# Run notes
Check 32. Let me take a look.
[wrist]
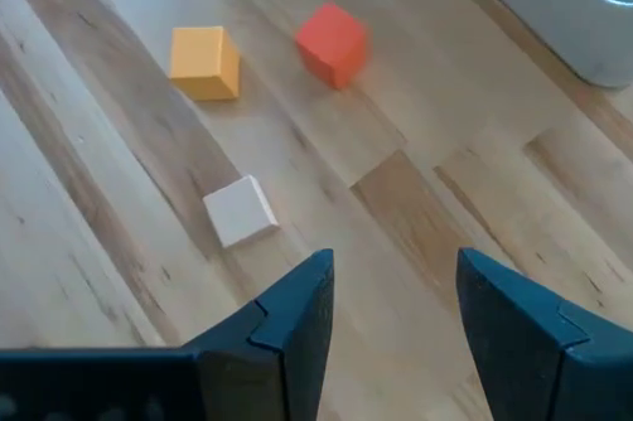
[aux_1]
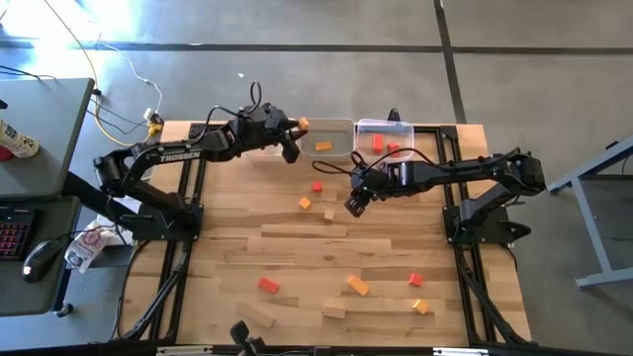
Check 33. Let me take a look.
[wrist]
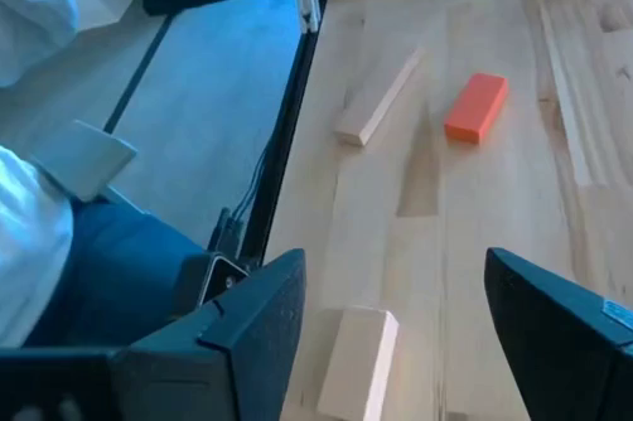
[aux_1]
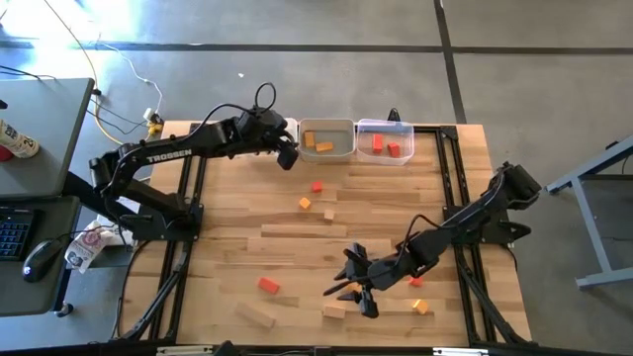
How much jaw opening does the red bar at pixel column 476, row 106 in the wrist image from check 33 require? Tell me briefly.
0.034 metres, roughly.

